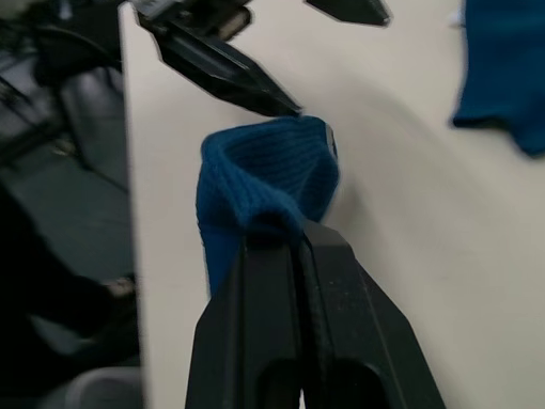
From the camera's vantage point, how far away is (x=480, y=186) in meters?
0.242

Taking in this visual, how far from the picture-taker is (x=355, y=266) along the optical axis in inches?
2.86

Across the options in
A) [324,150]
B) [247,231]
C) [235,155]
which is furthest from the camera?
[324,150]

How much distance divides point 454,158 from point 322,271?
217 millimetres

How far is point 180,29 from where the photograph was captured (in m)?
0.190

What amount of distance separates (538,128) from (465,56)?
8.2cm

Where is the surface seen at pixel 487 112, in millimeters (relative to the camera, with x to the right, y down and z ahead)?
(133, -57, 261)

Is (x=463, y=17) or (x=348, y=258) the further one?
(x=463, y=17)

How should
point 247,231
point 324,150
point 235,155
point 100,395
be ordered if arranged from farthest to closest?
point 100,395 > point 324,150 > point 235,155 > point 247,231

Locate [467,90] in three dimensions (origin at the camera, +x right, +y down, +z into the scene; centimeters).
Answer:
(12.9, -7.6, 27.9)

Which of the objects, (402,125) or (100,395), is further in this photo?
(100,395)

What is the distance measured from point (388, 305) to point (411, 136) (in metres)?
0.230

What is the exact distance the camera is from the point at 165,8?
0.618ft

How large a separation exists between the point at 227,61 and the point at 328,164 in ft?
0.224

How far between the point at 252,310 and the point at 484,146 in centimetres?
23.7

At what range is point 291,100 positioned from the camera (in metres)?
0.183

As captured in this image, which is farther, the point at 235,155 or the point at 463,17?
the point at 463,17

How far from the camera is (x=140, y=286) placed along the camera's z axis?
283 millimetres

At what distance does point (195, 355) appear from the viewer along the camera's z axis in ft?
0.209

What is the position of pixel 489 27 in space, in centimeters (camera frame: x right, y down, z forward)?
(15.6, -12.7, 29.9)

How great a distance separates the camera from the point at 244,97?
0.613 feet

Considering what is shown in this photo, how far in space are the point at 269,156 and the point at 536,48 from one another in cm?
24.7

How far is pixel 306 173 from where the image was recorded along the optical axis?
141mm
